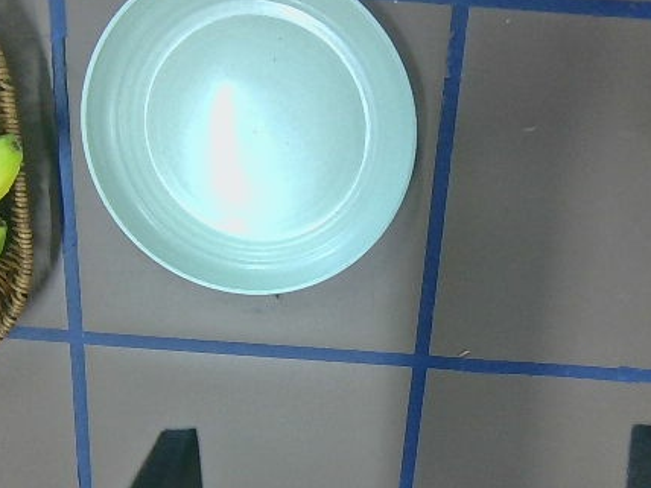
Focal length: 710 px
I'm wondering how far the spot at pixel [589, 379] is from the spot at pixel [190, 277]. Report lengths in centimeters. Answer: Around 27.7cm
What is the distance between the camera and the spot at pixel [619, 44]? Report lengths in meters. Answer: Around 0.415m
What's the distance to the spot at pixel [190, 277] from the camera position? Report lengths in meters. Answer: Around 0.447m
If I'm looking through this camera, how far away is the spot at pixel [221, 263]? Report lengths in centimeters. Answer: Around 45.4cm
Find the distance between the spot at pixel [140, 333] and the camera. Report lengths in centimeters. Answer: Around 49.1cm
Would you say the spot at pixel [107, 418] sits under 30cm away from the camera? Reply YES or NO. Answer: NO
